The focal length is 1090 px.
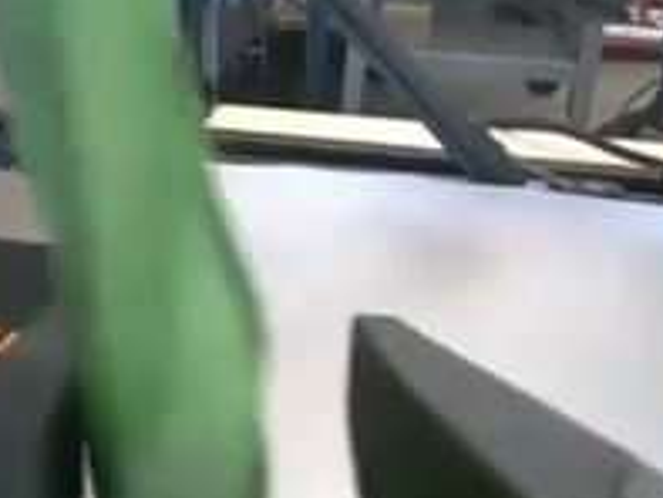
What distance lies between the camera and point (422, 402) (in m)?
0.088

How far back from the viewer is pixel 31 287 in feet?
7.500

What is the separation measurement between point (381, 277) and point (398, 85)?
144mm

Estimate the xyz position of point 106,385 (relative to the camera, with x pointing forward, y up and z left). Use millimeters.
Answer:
(94, -12, 20)

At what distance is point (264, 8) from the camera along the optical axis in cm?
283.5

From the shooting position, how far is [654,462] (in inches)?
19.83

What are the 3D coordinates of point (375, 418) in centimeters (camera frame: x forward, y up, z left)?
(9.8, -1.5, -0.3)

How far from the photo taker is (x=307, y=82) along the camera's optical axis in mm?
2854

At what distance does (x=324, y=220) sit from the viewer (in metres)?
0.693

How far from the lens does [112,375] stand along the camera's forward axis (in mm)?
93

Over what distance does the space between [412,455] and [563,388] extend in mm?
470

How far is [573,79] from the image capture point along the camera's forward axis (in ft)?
9.281

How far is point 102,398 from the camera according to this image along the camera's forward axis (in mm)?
94

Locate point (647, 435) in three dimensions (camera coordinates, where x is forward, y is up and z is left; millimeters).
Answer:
(522, -81, -135)
